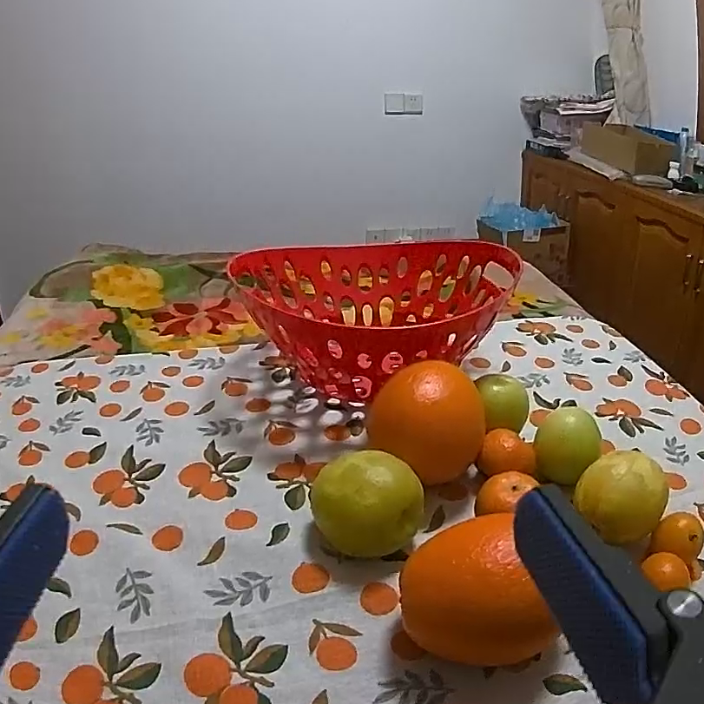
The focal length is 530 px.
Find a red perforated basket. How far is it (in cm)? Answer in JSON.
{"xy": [344, 340], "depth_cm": 36.1}
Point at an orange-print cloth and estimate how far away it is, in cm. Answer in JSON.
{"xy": [213, 693], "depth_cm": 21.5}
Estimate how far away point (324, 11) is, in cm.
191.9
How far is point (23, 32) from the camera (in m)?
1.793
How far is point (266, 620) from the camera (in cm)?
25.5
